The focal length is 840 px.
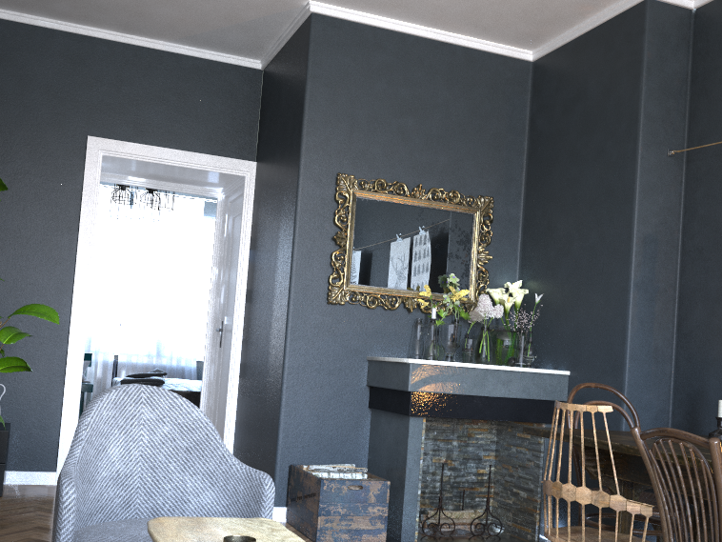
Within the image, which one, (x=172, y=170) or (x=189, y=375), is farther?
(x=189, y=375)

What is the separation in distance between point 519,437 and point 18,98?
12.5 feet

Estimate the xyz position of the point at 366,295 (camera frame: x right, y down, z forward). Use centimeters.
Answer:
(3, 15, 498)

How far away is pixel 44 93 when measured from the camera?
5532 millimetres

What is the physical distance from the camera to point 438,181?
5239 millimetres

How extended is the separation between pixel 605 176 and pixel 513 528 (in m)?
2.09

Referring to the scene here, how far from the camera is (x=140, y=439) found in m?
2.59

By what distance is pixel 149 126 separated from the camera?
5.76m

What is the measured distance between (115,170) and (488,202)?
285 cm

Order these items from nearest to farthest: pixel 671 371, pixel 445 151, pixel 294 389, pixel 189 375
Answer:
pixel 671 371, pixel 294 389, pixel 445 151, pixel 189 375

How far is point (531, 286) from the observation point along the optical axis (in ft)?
17.2

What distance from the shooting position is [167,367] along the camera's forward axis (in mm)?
10084

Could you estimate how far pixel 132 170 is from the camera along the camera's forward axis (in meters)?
6.32

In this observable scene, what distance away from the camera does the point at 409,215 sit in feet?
16.8

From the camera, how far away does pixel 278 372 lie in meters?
4.88

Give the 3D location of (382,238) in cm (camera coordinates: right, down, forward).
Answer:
(13, -19, 505)

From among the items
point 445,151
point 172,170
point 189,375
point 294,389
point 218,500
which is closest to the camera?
point 218,500

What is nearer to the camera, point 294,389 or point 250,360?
point 294,389

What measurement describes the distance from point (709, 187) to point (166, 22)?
11.2ft

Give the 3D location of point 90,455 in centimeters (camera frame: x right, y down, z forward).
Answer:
(-78, 53, 241)

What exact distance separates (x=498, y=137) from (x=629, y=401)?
2.12 meters

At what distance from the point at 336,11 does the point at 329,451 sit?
8.46 feet

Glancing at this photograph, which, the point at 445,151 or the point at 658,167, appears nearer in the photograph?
the point at 658,167
